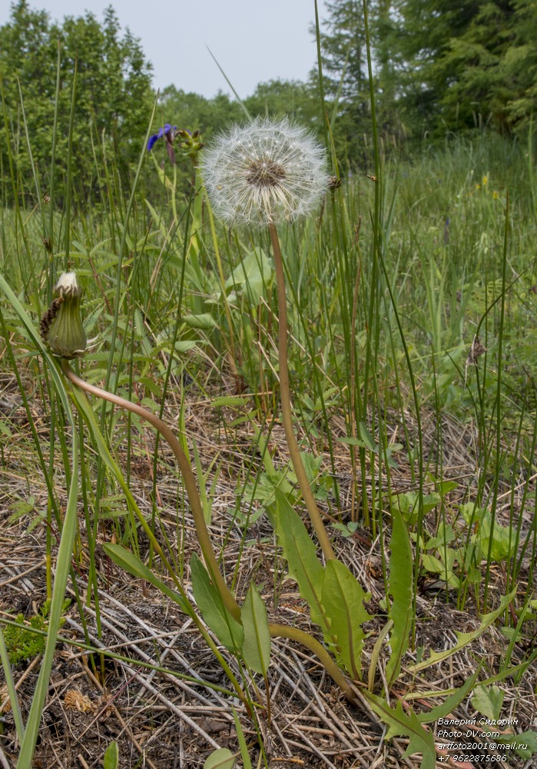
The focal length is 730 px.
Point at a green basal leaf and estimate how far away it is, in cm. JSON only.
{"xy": [399, 594], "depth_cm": 27.1}
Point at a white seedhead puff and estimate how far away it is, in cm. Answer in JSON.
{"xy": [264, 173], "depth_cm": 31.0}
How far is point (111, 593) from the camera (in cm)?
33.1
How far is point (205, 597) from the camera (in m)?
0.268
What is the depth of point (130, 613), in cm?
31.3
